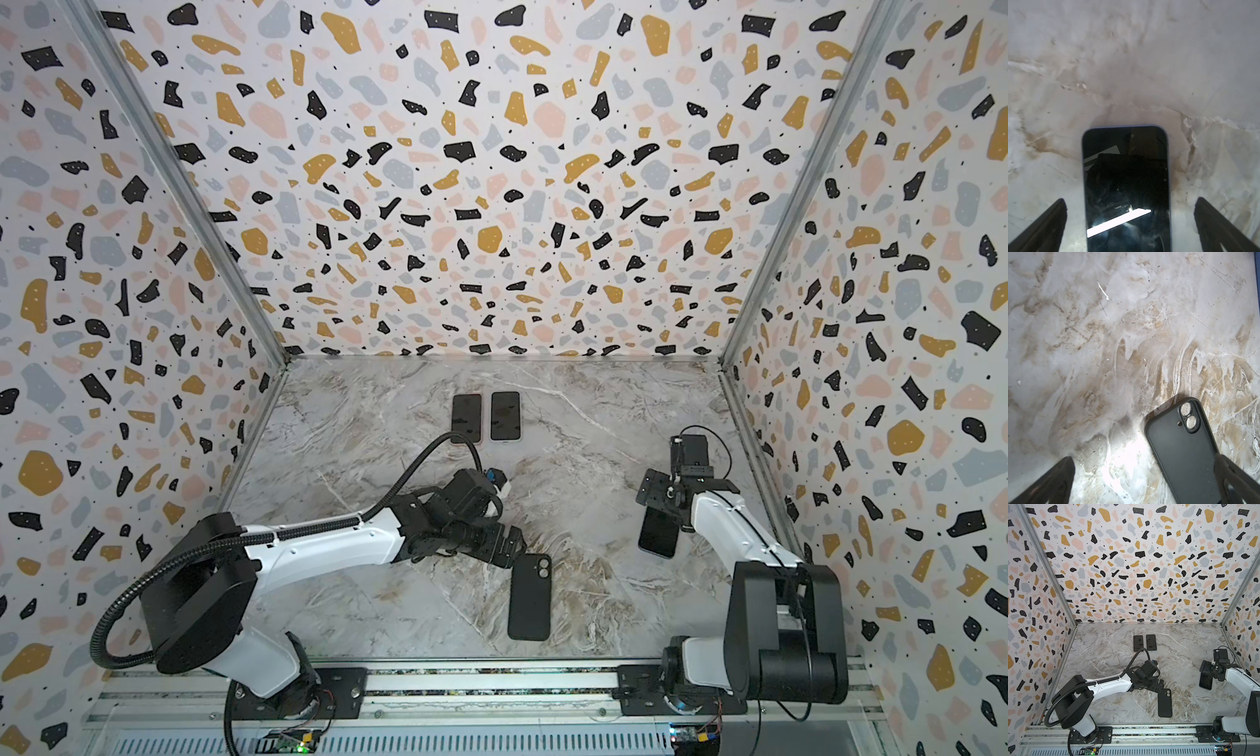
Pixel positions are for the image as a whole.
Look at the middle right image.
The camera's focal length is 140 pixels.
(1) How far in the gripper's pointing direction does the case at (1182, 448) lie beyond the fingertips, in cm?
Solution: 6.0 cm
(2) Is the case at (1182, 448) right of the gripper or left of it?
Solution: right
